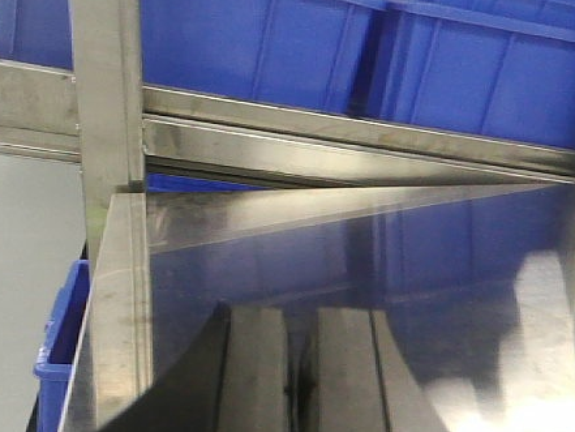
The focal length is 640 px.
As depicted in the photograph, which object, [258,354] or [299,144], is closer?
[258,354]

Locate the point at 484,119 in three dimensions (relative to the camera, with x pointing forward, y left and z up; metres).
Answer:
(0.816, -0.248, 0.122)

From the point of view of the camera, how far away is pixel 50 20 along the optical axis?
71.2 cm

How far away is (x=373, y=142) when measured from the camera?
0.77m

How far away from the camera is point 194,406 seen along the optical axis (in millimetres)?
84

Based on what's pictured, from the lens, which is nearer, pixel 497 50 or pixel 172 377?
pixel 172 377

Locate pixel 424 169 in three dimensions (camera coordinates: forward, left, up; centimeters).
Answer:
(75.7, -16.0, 5.5)

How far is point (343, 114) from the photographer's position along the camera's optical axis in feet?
2.57

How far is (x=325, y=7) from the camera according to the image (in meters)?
0.79

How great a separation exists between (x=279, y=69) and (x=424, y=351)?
0.49 metres

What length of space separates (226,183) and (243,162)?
3.5 centimetres

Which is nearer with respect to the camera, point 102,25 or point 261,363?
point 261,363

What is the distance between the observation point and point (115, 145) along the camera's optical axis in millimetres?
655

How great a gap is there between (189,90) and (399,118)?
0.865 feet

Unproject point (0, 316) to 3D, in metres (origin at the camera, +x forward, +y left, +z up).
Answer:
(1.781, 0.792, -0.277)

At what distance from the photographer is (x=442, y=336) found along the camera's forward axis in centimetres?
42.0

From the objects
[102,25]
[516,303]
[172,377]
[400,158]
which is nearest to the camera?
[172,377]

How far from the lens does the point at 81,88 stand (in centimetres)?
63.0

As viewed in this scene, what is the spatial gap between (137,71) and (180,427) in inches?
23.64

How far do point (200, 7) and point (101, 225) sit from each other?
0.28 meters

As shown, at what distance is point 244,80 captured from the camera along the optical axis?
2.624ft

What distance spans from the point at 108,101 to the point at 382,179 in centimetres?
31.6

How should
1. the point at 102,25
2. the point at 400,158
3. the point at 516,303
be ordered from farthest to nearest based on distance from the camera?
the point at 400,158
the point at 102,25
the point at 516,303
